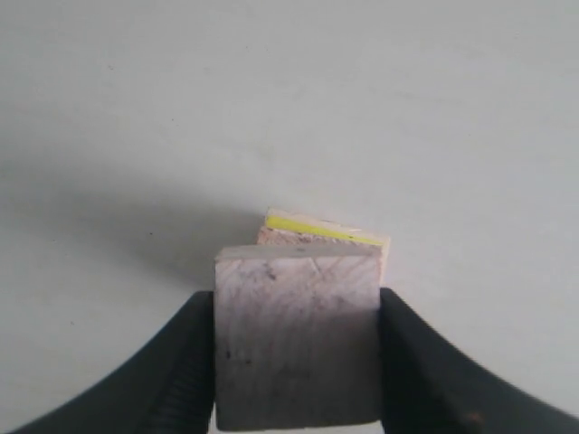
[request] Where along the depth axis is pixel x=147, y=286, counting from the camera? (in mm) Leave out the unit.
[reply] 366
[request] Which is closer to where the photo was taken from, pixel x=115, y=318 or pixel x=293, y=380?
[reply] pixel x=293, y=380
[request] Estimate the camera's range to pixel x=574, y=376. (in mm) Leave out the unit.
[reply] 329
